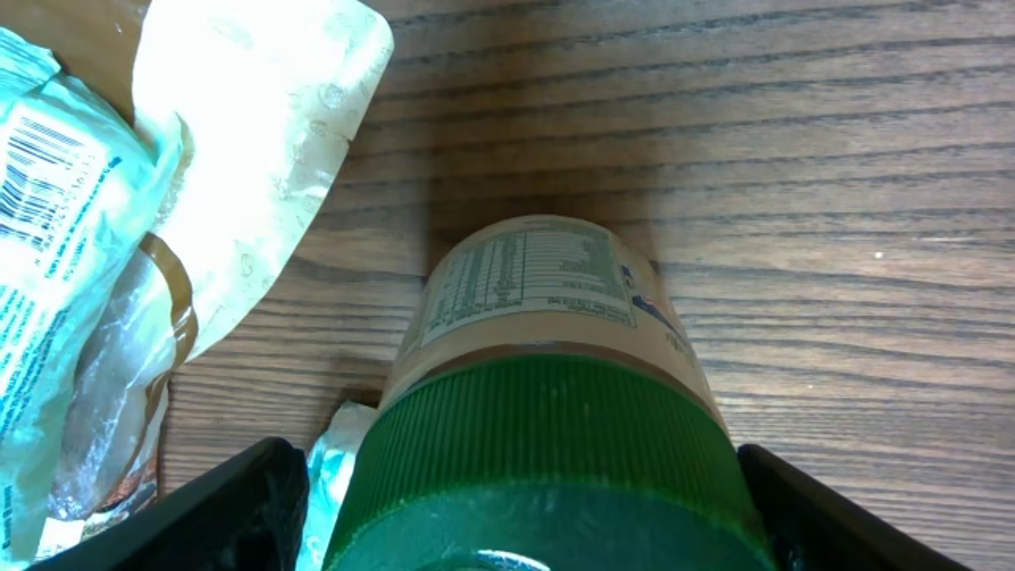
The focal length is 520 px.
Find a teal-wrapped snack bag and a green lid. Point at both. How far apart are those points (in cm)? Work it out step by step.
Teal-wrapped snack bag: pixel (86, 180), depth ≈ 10.2 cm
Green lid: pixel (544, 462), depth ≈ 6.1 cm
Offset in the image plane ≈ 9.8 cm
Depth offset = 10.2 - 6.1 = 4.1 cm
Total distance = √(offset in the image plane² + depth offset²) = √(9.8² + 4.1²) = 10.6 cm
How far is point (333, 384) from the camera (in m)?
0.161
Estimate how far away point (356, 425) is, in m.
0.150
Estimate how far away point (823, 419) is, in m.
0.158
